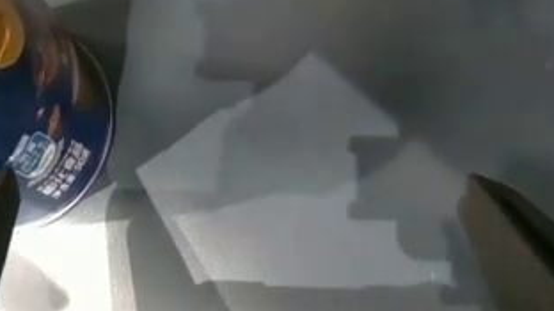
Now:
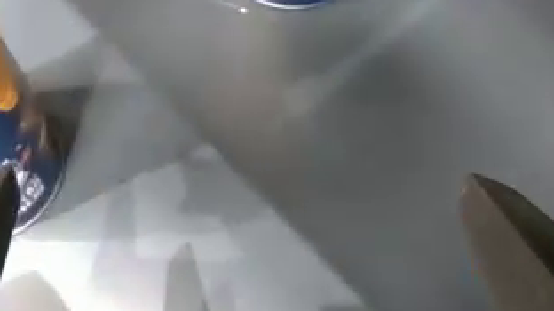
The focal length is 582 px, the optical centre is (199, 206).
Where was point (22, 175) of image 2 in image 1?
[53, 149]
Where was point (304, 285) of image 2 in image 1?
[467, 244]
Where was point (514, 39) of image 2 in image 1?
out of view
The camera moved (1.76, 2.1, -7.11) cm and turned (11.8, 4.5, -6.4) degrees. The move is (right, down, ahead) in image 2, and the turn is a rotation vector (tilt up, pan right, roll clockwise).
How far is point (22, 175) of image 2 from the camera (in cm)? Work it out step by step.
In image 1: (53, 149)
Lens distortion: small
Corrected for the turn = (53, 149) rotated by (-11.8, -4.5, 6.4) degrees = (4, 250)
Disparity in y = 250 - 175 = 75 px
Pixels from centre = 250 - 206 = 44 px
Depth = (focal length * move down - pixels from centre * move ahead) / disparity = (582 * 2.1 - 44 * (-7.11)) / 75 = (1222.2 - (-312.84)) / 75 = 1535.04 / 75 = 20.5 cm
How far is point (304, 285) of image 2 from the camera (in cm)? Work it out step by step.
In image 1: (467, 244)
Lens distortion: small
Corrected for the turn = (467, 244) rotated by (-11.8, -4.5, 6.4) degrees = (410, 392)
Disparity in y = 392 - 285 = 107 px
Pixels from centre = 392 - 206 = 186 px
Depth = (focal length * move down - pixels from centre * move ahead) / disparity = (582 * 2.1 - 186 * (-7.11)) / 107 = (1222.2 - (-1322.46)) / 107 = 2544.66 / 107 = 23.8 cm
